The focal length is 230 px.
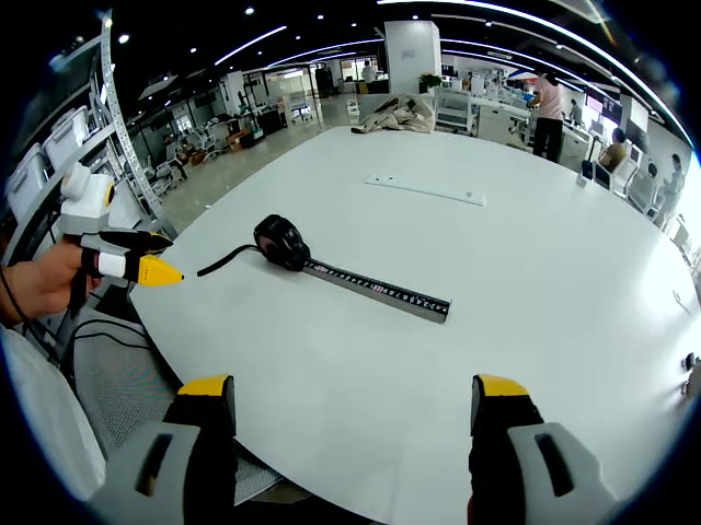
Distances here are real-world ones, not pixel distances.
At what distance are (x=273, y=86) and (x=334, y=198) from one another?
579.2cm

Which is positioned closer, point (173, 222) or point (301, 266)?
point (301, 266)

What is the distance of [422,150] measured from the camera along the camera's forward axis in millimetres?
693

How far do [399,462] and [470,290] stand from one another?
251mm

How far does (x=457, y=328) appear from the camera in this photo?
27.6cm

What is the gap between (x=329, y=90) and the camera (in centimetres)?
501.9

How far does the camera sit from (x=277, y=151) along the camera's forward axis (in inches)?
127.34

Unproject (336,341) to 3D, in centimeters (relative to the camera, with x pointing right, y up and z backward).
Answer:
(-2.3, -9.2, -28.7)

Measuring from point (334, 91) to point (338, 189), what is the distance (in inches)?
260.79

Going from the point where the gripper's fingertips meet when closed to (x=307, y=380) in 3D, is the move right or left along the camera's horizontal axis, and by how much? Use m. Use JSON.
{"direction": "left", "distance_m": 0.062}

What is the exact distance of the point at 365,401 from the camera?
0.758ft

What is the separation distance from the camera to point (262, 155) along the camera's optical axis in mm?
3242

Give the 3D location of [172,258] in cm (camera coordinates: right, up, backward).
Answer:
(-47.4, 3.0, -46.7)

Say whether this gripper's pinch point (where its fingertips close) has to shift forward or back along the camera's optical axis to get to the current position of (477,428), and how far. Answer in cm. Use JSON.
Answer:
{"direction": "back", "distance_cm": 5.7}

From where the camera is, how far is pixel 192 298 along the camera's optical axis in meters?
0.367

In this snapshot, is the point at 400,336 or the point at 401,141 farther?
the point at 401,141

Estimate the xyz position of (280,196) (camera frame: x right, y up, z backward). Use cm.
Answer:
(-19.5, 19.5, -56.9)

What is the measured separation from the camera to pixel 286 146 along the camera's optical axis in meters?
3.380

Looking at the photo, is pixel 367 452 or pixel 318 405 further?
pixel 318 405

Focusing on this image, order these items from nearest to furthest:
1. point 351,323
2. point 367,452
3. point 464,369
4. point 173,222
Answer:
point 367,452 → point 464,369 → point 351,323 → point 173,222

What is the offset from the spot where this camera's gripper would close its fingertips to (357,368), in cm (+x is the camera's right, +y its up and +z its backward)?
(-0.1, -5.6, -13.4)

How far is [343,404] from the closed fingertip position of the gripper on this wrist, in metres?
0.141

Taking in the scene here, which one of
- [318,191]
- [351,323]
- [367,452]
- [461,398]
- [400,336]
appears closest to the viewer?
[367,452]

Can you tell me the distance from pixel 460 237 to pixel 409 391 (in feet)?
0.923

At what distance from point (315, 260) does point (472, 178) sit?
1.560 ft

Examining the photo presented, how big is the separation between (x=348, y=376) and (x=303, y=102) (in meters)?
6.354

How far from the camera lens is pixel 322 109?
15.534 ft
